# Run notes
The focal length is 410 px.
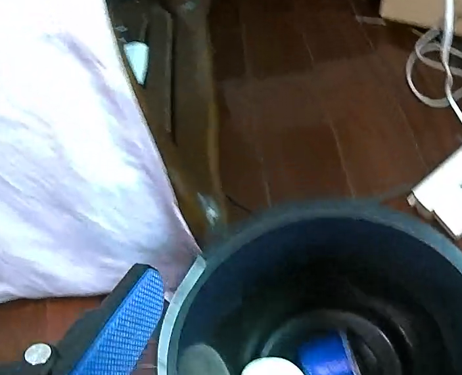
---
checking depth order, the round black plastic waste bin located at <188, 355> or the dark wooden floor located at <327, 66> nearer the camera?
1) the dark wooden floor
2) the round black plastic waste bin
2) the round black plastic waste bin
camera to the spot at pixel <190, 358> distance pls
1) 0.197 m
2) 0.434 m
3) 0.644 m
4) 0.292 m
4) 0.292 m
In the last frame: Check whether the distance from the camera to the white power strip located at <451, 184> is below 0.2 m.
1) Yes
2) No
2) No
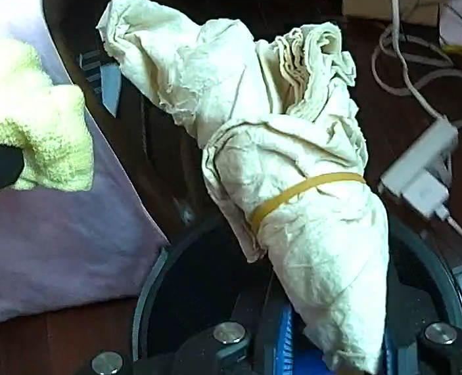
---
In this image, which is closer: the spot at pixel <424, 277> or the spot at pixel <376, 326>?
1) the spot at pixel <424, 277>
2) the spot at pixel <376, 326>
2) the spot at pixel <376, 326>
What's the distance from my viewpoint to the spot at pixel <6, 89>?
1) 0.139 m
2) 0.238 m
1) 0.139 m
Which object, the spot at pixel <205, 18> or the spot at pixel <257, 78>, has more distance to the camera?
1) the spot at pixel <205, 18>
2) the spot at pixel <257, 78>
1) the spot at pixel <205, 18>
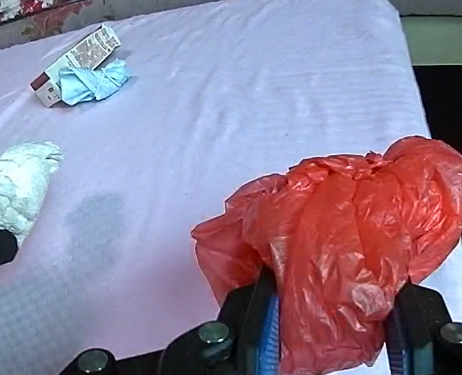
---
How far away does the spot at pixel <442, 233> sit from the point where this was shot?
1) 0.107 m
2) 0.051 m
1) 0.107 m
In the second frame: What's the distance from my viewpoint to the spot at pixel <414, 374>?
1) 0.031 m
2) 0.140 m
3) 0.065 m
3) 0.065 m
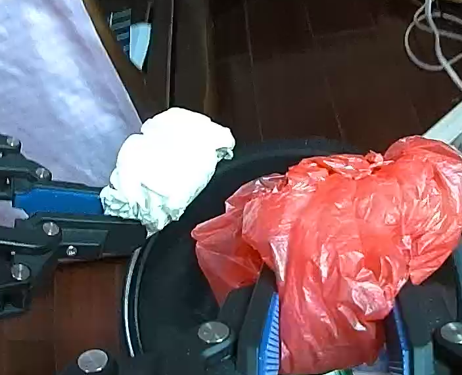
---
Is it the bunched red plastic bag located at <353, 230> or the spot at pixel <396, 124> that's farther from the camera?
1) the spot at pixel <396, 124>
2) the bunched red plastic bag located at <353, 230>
1) the spot at pixel <396, 124>
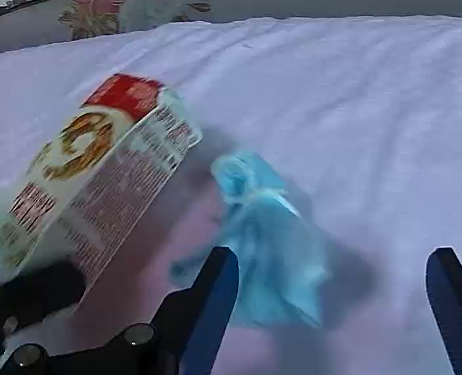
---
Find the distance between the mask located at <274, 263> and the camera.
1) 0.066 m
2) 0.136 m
2) 0.136 m
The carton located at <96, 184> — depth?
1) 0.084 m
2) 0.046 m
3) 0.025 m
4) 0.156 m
4) 0.156 m
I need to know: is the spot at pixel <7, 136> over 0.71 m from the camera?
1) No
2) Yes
1) No
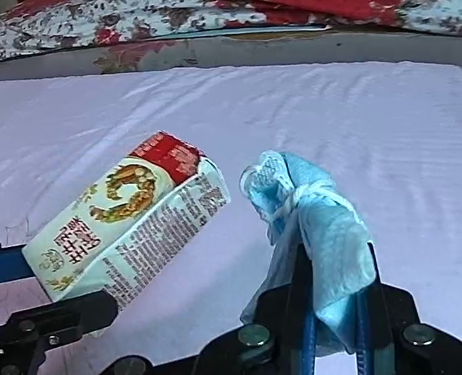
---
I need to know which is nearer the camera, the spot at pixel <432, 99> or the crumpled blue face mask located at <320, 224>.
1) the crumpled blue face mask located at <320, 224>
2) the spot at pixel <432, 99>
1) the crumpled blue face mask located at <320, 224>
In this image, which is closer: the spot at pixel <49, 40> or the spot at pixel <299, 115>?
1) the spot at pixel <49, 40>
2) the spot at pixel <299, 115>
2) the spot at pixel <299, 115>
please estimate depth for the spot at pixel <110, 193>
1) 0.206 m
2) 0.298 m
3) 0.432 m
1) 0.206 m
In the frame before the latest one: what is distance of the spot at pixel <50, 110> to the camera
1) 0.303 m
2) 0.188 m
1) 0.303 m
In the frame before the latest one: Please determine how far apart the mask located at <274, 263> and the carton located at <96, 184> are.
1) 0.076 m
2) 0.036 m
1) 0.076 m
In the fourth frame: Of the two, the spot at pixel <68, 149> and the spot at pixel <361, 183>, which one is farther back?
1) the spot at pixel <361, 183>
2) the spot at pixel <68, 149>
2) the spot at pixel <68, 149>
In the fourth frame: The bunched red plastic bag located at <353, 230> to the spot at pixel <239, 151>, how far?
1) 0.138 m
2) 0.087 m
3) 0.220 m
3) 0.220 m
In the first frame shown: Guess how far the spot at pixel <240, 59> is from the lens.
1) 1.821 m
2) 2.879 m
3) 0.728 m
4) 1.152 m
3) 0.728 m
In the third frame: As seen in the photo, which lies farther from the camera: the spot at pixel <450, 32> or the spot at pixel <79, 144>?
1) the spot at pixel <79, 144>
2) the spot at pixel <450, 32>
2) the spot at pixel <450, 32>
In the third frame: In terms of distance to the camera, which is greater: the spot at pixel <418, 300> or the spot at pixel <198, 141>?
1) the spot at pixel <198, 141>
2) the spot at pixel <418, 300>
1) the spot at pixel <198, 141>
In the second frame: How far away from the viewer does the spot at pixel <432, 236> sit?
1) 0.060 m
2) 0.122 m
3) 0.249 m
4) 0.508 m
4) 0.508 m
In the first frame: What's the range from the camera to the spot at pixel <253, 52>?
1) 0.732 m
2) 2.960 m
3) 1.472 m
1) 0.732 m
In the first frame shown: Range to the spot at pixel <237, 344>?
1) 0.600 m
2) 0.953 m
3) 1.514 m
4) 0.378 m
4) 0.378 m
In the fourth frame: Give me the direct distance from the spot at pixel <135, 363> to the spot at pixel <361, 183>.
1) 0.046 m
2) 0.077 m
2) 0.077 m
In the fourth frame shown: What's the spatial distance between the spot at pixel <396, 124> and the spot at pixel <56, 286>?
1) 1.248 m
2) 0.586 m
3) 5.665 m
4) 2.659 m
2) 0.586 m
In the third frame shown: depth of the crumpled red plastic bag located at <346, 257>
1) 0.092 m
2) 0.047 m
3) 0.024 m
1) 0.092 m
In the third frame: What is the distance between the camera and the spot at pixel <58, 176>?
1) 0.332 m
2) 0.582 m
1) 0.332 m
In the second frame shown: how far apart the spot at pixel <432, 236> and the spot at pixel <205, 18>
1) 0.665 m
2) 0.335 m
1) 0.665 m
